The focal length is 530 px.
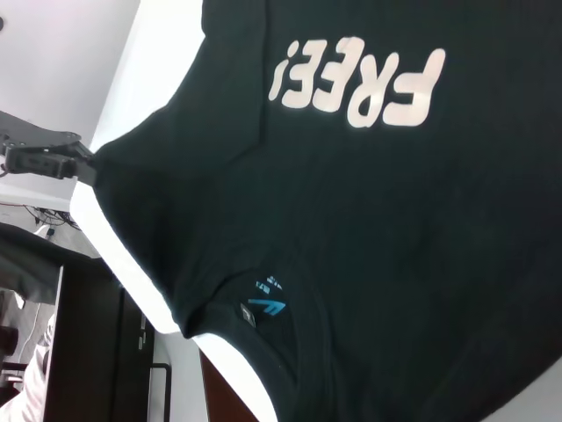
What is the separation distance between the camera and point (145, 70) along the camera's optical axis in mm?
702

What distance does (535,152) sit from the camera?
0.845ft

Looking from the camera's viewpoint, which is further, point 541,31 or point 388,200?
point 388,200

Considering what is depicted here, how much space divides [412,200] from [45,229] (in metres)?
2.196

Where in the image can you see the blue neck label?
(268, 304)

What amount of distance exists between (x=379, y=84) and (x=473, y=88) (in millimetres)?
70

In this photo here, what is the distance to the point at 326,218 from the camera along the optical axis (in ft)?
1.148

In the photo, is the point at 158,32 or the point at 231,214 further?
the point at 158,32

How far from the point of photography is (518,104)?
270mm

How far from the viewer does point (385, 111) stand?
1.101 feet

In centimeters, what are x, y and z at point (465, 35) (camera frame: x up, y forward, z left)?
(10.0, 30.5, -10.2)

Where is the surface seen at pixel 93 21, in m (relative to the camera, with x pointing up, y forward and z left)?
(0.295, 0.828, 0.297)

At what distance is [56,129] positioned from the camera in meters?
0.859

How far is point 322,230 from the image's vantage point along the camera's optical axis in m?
0.350

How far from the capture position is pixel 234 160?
1.465ft

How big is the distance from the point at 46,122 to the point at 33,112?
2.4cm

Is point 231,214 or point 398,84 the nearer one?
point 398,84

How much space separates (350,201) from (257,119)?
13.4 centimetres
